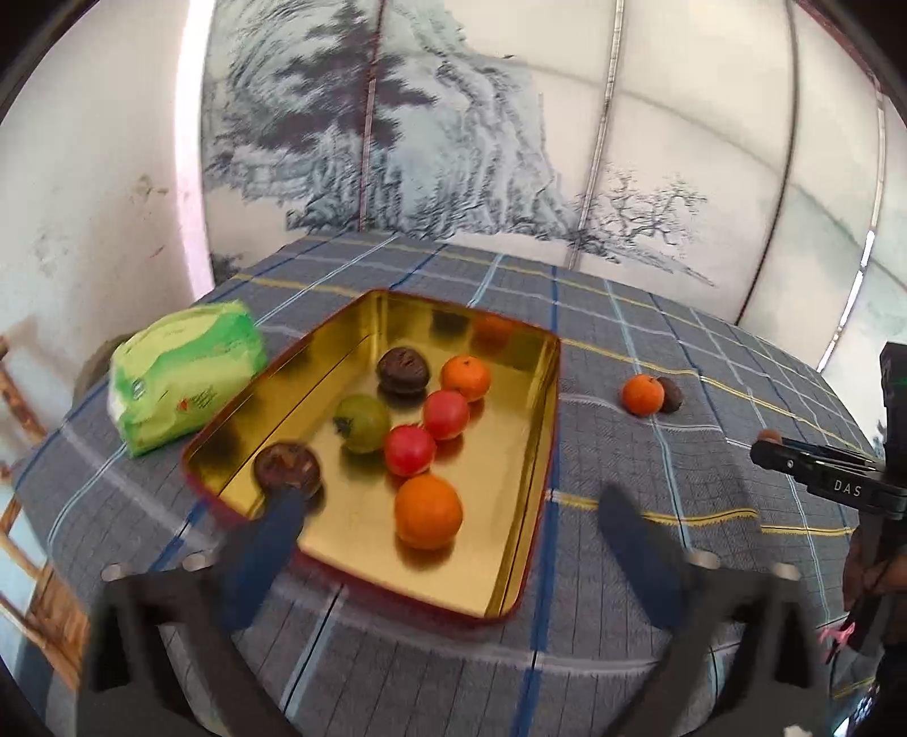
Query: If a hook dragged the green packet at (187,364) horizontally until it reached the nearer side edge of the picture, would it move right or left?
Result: left
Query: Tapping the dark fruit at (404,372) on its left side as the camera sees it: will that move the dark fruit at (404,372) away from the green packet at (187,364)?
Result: yes
